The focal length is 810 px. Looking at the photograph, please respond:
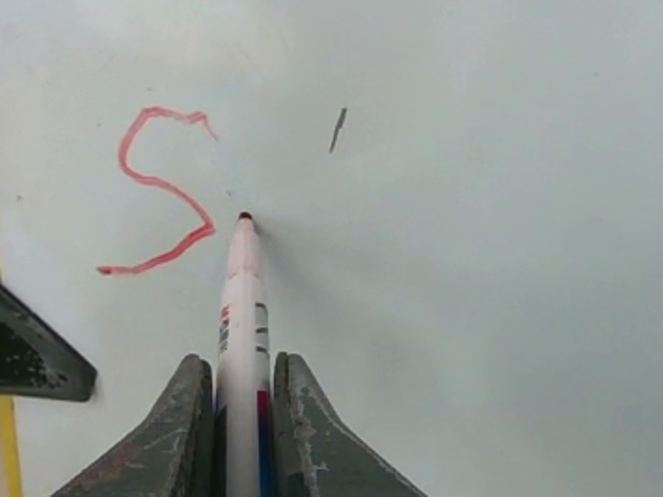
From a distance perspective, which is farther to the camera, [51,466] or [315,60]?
[51,466]

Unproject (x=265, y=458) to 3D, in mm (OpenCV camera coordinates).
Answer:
(-10, 31, 118)

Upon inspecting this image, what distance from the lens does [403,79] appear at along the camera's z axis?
0.176 metres

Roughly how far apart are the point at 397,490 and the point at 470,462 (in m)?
0.138

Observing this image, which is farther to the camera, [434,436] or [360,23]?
[434,436]

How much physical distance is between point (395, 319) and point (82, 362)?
0.099m

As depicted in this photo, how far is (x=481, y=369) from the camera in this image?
20.2 centimetres

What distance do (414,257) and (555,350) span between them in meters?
0.040

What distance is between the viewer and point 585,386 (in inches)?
7.70

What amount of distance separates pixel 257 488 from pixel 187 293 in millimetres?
114

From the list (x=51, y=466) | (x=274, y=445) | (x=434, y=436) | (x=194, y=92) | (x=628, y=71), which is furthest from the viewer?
(x=51, y=466)

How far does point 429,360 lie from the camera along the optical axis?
20.6 centimetres

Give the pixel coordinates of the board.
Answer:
[600, 276]

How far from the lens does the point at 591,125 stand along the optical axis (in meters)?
0.168

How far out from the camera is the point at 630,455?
0.657 ft

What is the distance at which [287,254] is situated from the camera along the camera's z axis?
8.05 inches

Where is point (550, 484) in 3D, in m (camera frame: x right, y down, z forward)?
(0.057, 0.062, 0.214)

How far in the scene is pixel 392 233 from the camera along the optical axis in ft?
0.634
